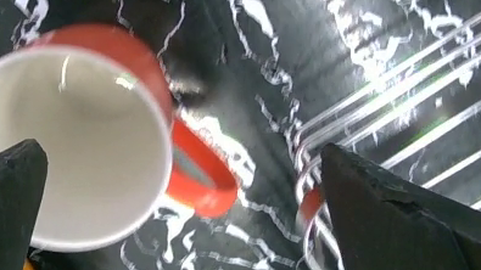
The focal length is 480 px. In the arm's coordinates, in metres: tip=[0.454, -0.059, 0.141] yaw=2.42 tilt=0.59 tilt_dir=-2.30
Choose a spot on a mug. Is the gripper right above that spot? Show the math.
Mug: at (84, 91)
Where the gripper would land: (185, 61)
Offset right in the picture ≈ -0.059 m
Offset up in the picture ≈ -0.018 m
Picture right, in the arm's axes = (cos(yaw), sin(yaw)) = (cos(2.42), sin(2.42)) = (-0.751, 0.661)
Picture up, in the arm's axes = (-sin(yaw), cos(yaw)) = (-0.661, -0.751)
Move = offset right * picture right + offset up * picture up = -0.059 * (-0.751, 0.661) + (-0.018) * (-0.661, -0.751) = (0.056, -0.025) m
Goal = tip + move = (0.454, -0.059) + (0.056, -0.025) = (0.510, -0.084) m
Length of the move = sqrt(0.056^2 + (-0.025)^2) = 0.061 m
Lined up (within 0.02 m)? 0.061 >= 0.02, so no
